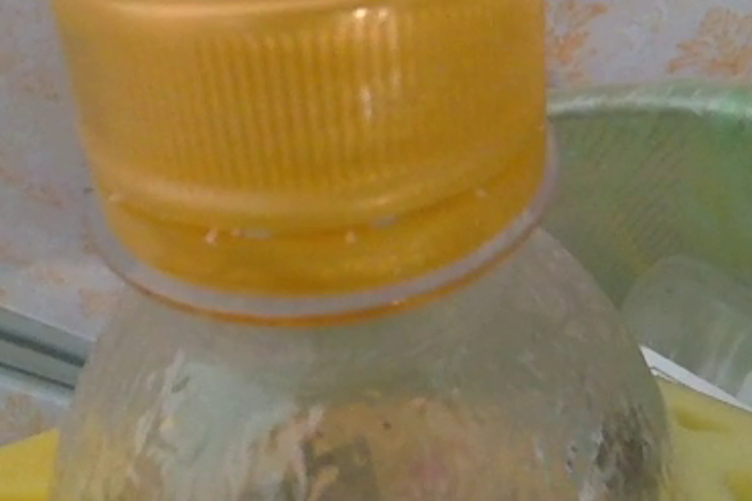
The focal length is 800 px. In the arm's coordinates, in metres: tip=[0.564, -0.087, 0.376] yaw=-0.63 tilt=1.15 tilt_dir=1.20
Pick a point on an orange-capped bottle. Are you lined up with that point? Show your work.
Orange-capped bottle: at (323, 94)
Going straight down, the gripper lands at: (381, 428)
Error right in the picture ≈ 0.022 m (measured parallel to the ground, though from here the point appears left of the landing spot)
Error up in the picture ≈ 0.010 m
Picture right, in the arm's axes = (cos(yaw), sin(yaw)) = (cos(-0.63), sin(-0.63)) = (0.808, -0.589)
Picture up, in the arm's axes = (-sin(yaw), cos(yaw)) = (0.589, 0.808)
Move = error right × picture right + error up × picture up = 0.022 × (0.808, -0.589) + 0.010 × (0.589, 0.808) = (0.024, -0.005) m
Target = tip + move = (0.564, -0.087) + (0.024, -0.005) = (0.588, -0.092) m
Length of the move = √(0.024² + (-0.005)²) = 0.025 m
Lined up (within 0.02 m)? 0.025 ≥ 0.02, so no
